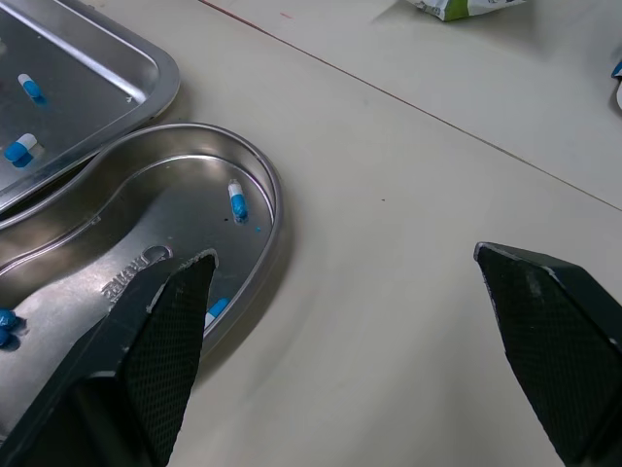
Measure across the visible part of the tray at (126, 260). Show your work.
Actual span ≈ 13.3 cm
Opposite edges: (11, 307), (281, 197)
Span in pixels = √((281 − 11)² + (307 − 197)²) = 292 px
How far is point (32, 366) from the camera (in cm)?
15.6
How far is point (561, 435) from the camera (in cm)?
6.9
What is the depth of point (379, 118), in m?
0.249
